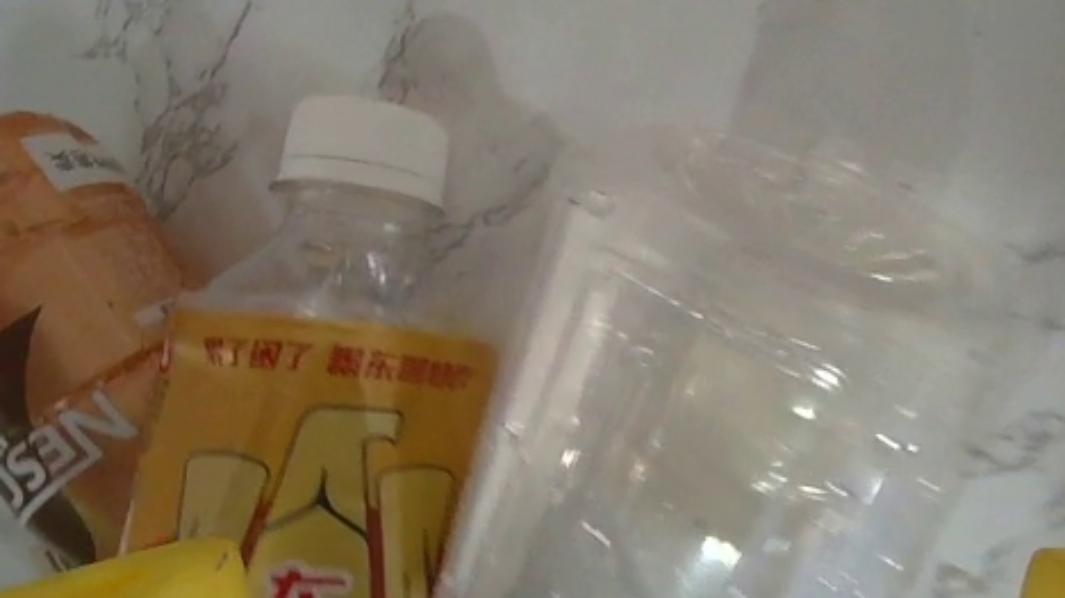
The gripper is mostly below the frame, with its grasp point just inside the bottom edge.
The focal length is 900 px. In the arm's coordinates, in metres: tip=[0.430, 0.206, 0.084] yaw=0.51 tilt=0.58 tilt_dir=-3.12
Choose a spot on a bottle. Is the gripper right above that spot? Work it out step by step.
Bottle: at (319, 417)
Where the gripper would land: (843, 402)
Error right in the picture ≈ -0.067 m
Error up in the picture ≈ 0.002 m
Picture right, in the arm's axes = (cos(yaw), sin(yaw)) = (cos(0.51), sin(0.51)) = (0.873, 0.488)
Picture up, in the arm's axes = (-sin(yaw), cos(yaw)) = (-0.488, 0.873)
Move = error right × picture right + error up × picture up = -0.067 × (0.873, 0.488) + 0.002 × (-0.488, 0.873) = (-0.059, -0.031) m
Goal = tip + move = (0.430, 0.206) + (-0.059, -0.031) = (0.371, 0.175) m
Length of the move = √((-0.059)² + (-0.031)²) = 0.067 m
Lined up (within 0.02 m)? 0.067 ≥ 0.02, so no
